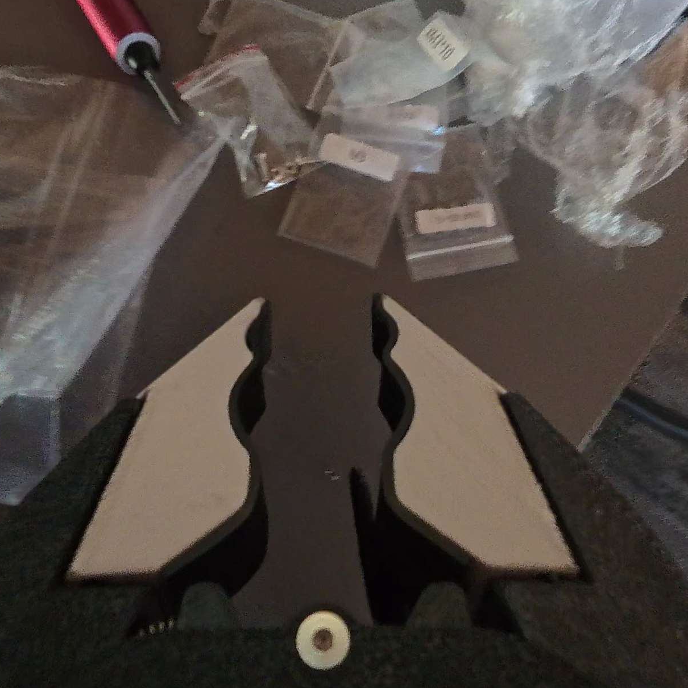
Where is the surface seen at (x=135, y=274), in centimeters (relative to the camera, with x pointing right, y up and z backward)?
(-8.3, 2.7, -17.7)

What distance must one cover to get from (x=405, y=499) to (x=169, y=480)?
0.038 meters

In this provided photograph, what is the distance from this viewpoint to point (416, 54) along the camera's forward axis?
0.591ft

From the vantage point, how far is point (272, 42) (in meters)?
0.196

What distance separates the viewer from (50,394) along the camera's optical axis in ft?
0.548

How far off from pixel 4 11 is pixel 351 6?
154 mm

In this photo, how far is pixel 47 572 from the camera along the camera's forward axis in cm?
6.0

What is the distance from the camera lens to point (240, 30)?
0.197 meters

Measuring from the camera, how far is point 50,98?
0.191 m

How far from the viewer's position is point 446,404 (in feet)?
0.299

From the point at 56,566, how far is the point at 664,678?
0.252ft

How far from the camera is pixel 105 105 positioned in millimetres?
191

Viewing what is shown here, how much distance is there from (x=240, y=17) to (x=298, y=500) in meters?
0.202

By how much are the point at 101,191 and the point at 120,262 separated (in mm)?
32

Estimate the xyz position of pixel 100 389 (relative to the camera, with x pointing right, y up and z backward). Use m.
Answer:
(-0.092, -0.017, -0.168)

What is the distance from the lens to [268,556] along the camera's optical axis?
16.0cm

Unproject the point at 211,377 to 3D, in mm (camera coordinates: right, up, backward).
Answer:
(-29, -7, -97)
